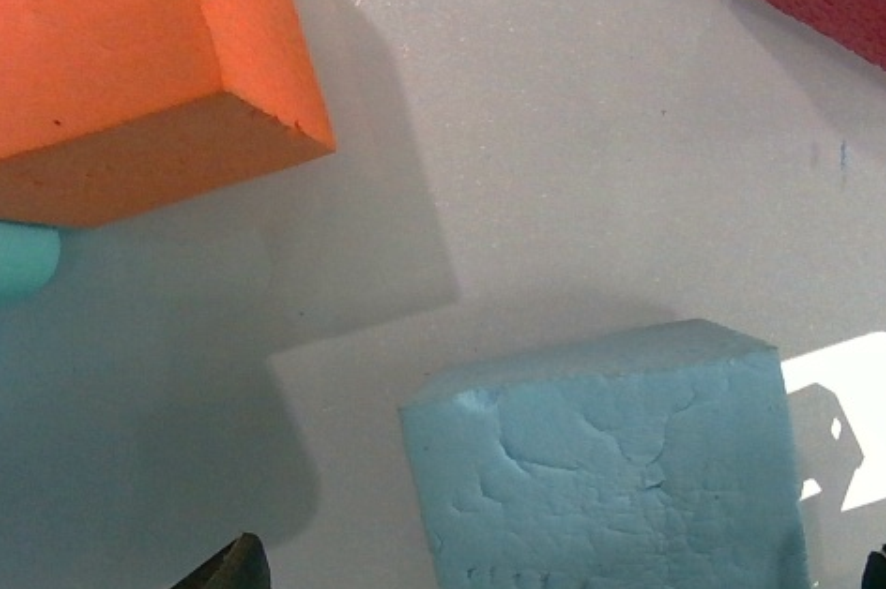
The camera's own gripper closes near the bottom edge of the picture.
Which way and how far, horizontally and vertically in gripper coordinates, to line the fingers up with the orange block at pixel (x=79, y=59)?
left: 70 mm, up: 59 mm
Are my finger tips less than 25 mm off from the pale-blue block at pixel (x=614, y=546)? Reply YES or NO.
YES
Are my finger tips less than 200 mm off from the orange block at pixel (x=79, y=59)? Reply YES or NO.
YES
